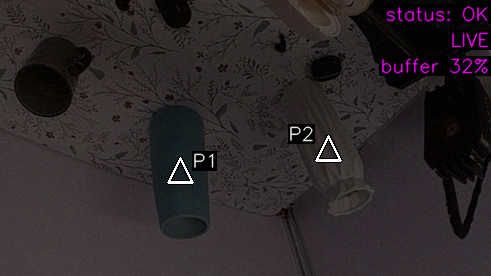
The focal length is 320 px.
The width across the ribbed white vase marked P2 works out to 7.7 cm.
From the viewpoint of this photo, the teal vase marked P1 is 44.3 cm away.
